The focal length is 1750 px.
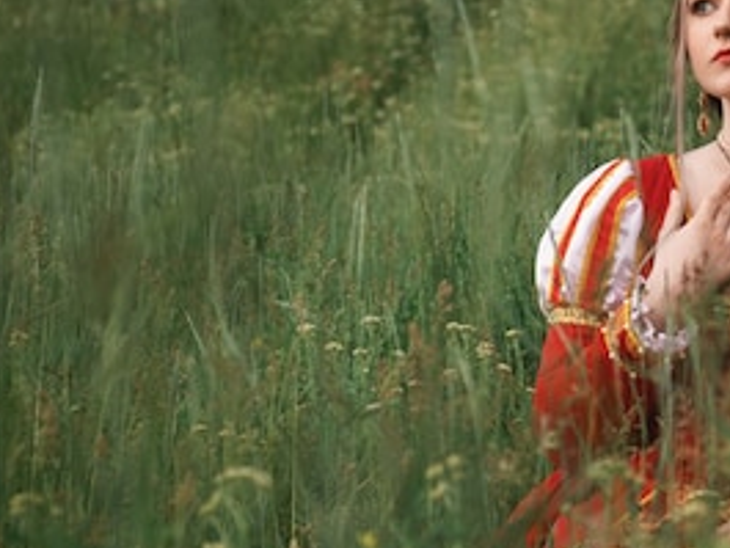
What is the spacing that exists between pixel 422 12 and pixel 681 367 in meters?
7.25

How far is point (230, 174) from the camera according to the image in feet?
15.3

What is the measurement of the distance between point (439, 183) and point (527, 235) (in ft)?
2.80

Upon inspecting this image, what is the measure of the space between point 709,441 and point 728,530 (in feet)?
1.72

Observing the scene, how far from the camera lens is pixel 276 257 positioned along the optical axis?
541 cm

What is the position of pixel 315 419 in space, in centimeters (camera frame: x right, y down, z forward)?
(-10, 28, 345)

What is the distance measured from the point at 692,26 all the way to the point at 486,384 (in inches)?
33.5

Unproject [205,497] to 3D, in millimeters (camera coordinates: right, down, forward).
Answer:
(-287, 402, 3217)

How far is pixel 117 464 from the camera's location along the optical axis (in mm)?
2583

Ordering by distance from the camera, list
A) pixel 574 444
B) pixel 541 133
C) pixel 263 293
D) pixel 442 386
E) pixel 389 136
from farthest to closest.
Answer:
pixel 389 136 → pixel 541 133 → pixel 263 293 → pixel 574 444 → pixel 442 386

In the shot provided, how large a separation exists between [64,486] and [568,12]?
6.29 meters

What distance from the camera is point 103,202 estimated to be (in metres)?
5.21

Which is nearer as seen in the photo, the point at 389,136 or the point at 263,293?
the point at 263,293

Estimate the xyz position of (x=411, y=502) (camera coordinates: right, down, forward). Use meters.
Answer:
(0.06, 0.29, 2.24)

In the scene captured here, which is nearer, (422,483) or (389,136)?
(422,483)

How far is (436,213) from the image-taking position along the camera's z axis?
5034mm

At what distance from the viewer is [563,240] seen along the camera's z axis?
11.0 feet

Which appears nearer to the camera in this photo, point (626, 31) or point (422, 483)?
point (422, 483)

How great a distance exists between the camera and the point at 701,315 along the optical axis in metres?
2.42

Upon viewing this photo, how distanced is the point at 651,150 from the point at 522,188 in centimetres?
105

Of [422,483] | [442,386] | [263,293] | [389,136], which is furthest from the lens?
[389,136]

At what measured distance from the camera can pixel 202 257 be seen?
4.35 meters

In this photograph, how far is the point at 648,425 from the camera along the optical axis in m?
3.46
